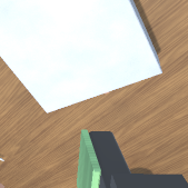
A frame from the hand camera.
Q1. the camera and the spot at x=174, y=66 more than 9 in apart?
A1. yes

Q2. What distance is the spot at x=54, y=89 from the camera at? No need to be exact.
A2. 14 in

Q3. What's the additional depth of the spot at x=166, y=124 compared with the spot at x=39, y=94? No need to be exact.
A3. 3 in

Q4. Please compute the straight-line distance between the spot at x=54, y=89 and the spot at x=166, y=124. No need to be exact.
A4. 6 in

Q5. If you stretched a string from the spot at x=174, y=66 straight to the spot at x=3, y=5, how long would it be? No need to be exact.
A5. 7 in

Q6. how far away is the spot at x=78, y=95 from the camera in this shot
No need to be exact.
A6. 14 in

